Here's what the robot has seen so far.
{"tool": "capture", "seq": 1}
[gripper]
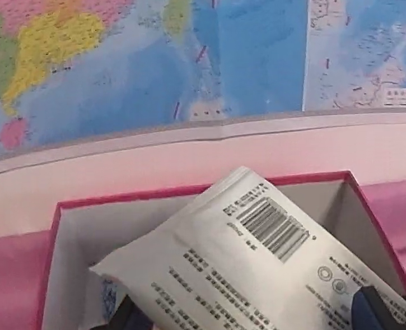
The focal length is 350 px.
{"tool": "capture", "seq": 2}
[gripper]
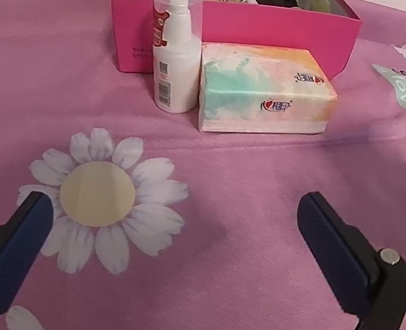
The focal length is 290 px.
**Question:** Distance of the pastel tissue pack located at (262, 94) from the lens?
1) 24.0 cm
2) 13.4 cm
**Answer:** 1

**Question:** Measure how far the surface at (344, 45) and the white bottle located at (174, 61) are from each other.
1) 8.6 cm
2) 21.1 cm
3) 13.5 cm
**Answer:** 2

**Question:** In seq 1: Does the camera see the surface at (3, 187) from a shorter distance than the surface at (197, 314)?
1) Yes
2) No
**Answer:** 2

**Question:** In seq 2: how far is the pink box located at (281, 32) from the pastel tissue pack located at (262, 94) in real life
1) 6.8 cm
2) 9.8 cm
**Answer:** 2

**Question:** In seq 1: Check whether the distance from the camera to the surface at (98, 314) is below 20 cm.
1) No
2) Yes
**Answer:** 1

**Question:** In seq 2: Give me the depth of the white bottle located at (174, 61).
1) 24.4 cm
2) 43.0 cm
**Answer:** 1

